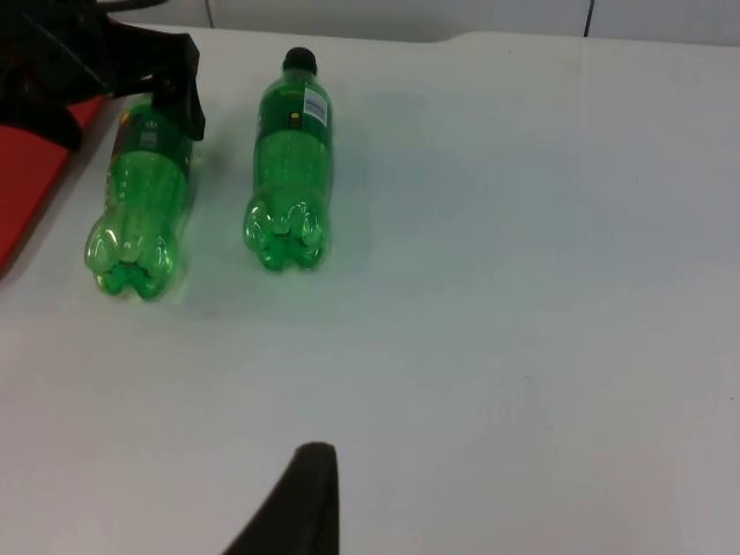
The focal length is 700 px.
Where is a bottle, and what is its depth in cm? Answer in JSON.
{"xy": [286, 220], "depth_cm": 48.9}
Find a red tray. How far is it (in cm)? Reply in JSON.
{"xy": [31, 162], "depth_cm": 60.6}
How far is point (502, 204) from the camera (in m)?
0.561
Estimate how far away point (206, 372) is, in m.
0.464
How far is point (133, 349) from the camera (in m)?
0.479
